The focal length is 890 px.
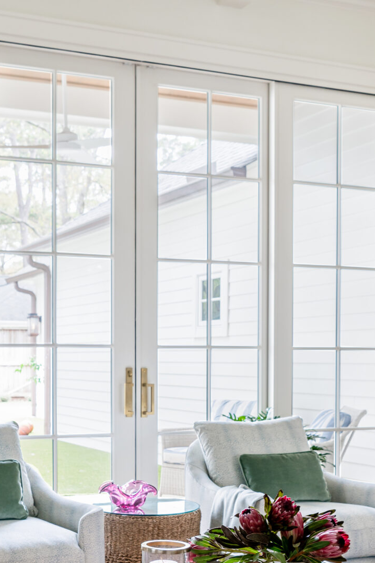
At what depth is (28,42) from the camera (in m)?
4.32

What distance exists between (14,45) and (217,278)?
1.53 meters

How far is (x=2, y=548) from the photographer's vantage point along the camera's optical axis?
280 cm

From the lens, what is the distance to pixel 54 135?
441 cm

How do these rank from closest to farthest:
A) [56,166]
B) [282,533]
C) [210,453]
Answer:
[282,533], [210,453], [56,166]

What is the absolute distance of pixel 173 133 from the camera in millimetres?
4717

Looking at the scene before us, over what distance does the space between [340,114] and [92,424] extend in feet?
7.35

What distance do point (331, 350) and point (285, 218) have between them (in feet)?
2.56

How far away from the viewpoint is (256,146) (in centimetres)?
493

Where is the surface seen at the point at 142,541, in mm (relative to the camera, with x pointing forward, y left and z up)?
(3404, 174, -1022)

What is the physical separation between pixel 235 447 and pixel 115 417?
2.77 feet

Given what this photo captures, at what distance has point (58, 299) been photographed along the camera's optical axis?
4.35 m

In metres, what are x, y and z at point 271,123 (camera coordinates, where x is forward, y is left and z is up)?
(4.93, -0.44, 0.83)

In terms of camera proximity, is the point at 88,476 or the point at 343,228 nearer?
the point at 88,476

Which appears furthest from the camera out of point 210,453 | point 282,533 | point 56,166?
point 56,166

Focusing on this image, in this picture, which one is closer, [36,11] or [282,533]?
[282,533]

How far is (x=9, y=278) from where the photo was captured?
4260 millimetres

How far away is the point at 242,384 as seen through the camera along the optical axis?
15.7ft

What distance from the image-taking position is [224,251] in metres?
4.79

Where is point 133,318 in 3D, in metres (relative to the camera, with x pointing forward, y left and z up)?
(4.50, 0.27, -0.19)

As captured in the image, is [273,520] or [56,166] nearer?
[273,520]

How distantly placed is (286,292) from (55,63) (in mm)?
1691

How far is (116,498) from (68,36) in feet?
7.41
